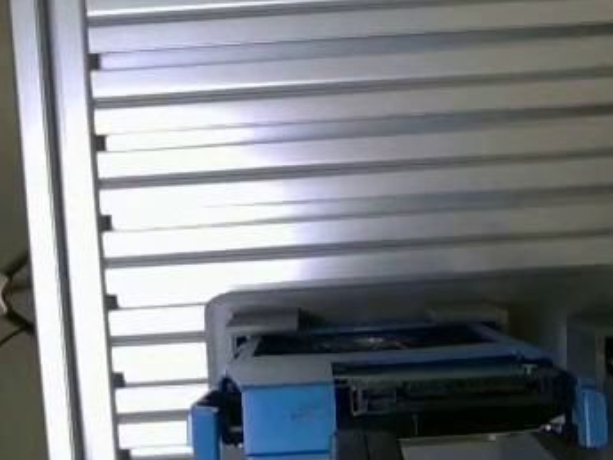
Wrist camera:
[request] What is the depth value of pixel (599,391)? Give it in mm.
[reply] 187 mm, roughly.
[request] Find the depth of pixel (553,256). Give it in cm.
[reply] 35.3 cm, roughly.
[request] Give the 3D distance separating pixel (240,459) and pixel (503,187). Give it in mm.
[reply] That's roughly 189 mm.
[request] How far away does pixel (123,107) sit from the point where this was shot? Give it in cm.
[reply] Around 35.4 cm.
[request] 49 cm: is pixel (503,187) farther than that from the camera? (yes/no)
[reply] no
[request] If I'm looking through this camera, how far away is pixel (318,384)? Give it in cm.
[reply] It's 19.3 cm away.
